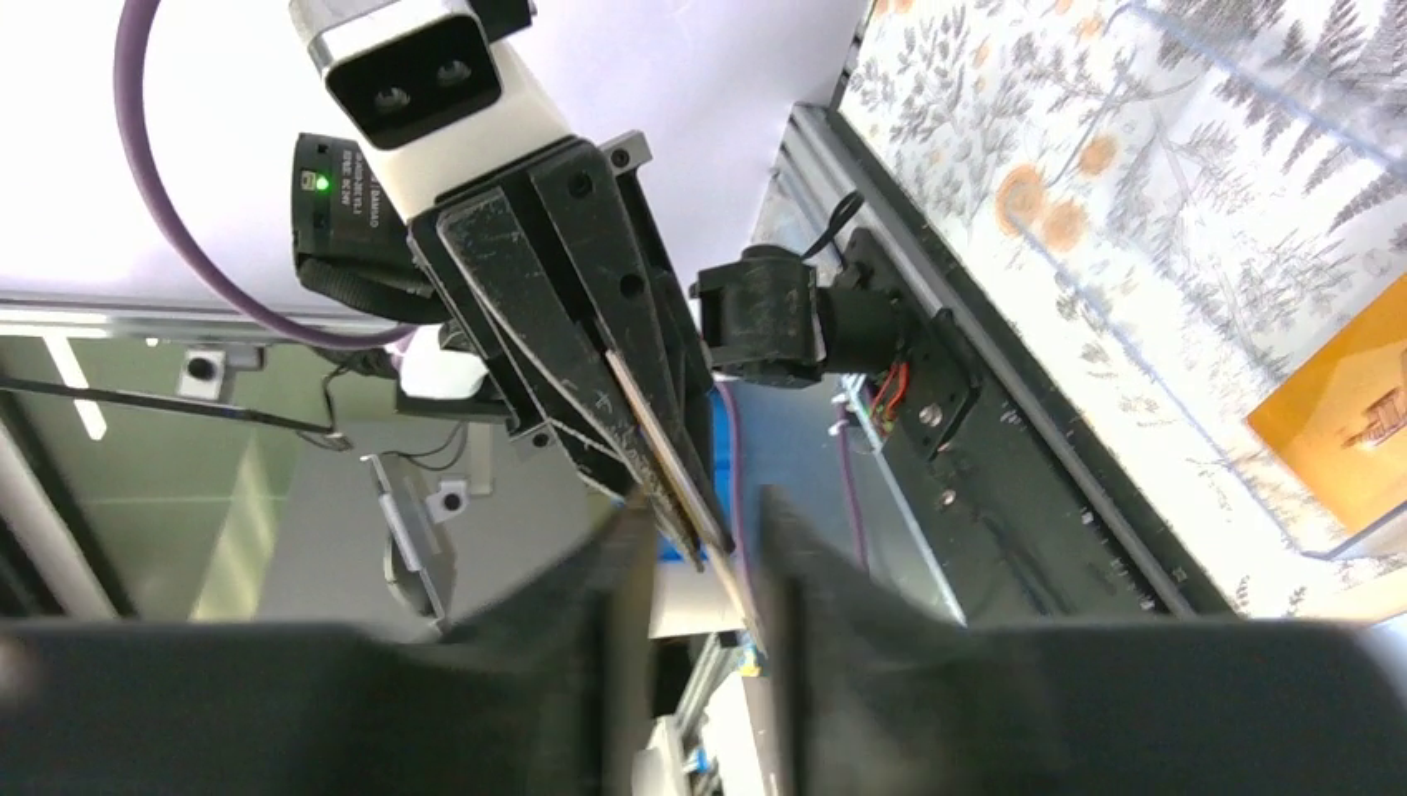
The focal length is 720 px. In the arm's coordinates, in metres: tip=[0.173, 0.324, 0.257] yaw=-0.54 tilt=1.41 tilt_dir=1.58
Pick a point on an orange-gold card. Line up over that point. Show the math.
Orange-gold card: at (1331, 422)
Spot straight below the gripper: (1379, 489)
Error right in the image ≈ -0.010 m
Error up in the image ≈ 0.021 m
Image right, in the arm's axes = (cos(yaw), sin(yaw)) = (cos(-0.54), sin(-0.54)) = (0.858, -0.514)
Image up, in the arm's axes = (-sin(yaw), cos(yaw)) = (0.514, 0.858)
Move = error right × image right + error up × image up = -0.010 × (0.858, -0.514) + 0.021 × (0.514, 0.858) = (0.002, 0.023) m
Target = tip + move = (0.173, 0.324) + (0.002, 0.023) = (0.175, 0.347) m
Distance to move = √(0.002² + 0.023²) = 0.023 m
Lined up before the move (within 0.02 m)? 0.023 ≥ 0.02, so no
